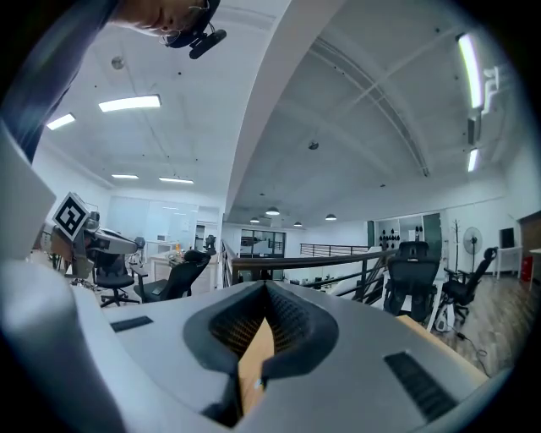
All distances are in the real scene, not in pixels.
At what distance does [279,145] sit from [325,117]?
49.94 inches

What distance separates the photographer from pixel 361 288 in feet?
4.107

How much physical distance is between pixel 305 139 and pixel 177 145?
3.451 metres

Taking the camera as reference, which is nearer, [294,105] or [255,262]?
[255,262]

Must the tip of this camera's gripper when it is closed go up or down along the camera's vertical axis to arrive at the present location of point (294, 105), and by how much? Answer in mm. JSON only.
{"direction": "up", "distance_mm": 2105}

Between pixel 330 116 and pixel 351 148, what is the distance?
1172mm

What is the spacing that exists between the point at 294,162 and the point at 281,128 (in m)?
1.339

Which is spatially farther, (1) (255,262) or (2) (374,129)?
(2) (374,129)

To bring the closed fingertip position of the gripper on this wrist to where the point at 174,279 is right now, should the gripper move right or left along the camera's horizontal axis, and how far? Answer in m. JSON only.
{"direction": "left", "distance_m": 0.835}

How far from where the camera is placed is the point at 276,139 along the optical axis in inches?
108.21

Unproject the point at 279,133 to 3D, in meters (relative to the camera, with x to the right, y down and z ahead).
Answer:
(0.242, -1.921, 2.561)

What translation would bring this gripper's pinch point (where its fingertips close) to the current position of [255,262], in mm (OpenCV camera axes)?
(-82, 251, 738)

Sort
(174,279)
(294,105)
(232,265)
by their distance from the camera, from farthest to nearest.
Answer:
(294,105), (174,279), (232,265)

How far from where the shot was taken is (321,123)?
2.156 metres

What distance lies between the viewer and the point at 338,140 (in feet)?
8.346

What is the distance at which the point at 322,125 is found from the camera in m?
2.213

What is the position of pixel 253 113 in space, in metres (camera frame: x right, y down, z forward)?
(-0.128, -0.865, 0.878)

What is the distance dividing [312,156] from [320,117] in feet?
4.124

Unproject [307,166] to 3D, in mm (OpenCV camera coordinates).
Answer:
(1205, -1627, 3726)

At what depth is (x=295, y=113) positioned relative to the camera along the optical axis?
2.028 metres

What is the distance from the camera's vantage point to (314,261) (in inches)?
40.25

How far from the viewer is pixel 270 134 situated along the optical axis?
8.560 ft

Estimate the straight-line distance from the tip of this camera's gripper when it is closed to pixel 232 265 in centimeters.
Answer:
76.2

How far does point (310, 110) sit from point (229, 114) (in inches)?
62.39

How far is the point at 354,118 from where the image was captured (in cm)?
186.2

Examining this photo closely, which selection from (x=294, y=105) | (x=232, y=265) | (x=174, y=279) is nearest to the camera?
(x=232, y=265)
